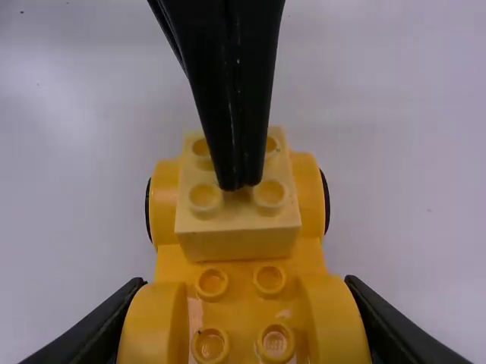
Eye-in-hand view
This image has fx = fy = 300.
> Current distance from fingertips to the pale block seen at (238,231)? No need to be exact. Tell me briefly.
Distance from the fingertips to the pale block: 3 centimetres.
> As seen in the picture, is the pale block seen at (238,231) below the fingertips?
No.
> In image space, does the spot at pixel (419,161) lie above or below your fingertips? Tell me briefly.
In the shot, the spot at pixel (419,161) is above the fingertips.
